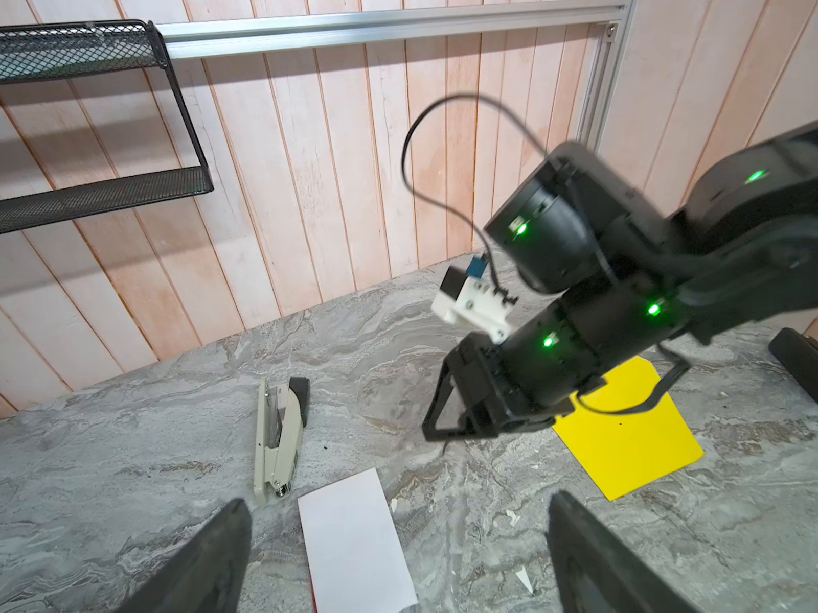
**Question:** left or right to line up w/ the yellow envelope?
**Answer:** Right.

